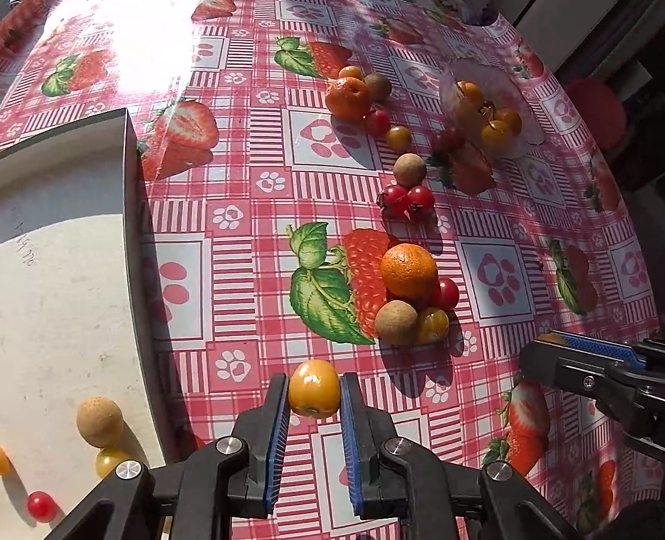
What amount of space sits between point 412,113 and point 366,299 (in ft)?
0.654

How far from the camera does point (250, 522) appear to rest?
14.2 centimetres

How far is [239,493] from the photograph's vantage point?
0.061 meters

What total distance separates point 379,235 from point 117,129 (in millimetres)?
202

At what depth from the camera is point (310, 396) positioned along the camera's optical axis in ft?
0.352

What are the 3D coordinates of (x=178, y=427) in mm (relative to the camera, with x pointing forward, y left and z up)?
(153, 84, -85)

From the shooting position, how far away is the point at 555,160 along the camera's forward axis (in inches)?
13.70

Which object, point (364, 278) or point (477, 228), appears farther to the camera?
point (477, 228)

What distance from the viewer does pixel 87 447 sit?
0.128 meters

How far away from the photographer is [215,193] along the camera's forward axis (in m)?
0.209

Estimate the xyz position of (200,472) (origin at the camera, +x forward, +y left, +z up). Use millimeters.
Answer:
(62, 30, -46)

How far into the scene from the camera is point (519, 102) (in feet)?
1.000

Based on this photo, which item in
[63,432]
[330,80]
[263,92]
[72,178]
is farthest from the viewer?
[330,80]

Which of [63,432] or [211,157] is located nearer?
[63,432]

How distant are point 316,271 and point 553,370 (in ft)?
0.480

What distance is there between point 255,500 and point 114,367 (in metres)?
0.139

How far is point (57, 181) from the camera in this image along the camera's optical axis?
173mm

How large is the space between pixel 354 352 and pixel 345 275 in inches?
1.95

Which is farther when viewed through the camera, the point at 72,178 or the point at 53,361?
the point at 72,178

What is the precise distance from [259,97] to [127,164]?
0.437ft

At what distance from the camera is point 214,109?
235 mm

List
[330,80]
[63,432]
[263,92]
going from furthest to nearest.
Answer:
[330,80]
[263,92]
[63,432]

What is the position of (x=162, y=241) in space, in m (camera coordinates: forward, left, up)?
(0.187, 0.105, 0.020)
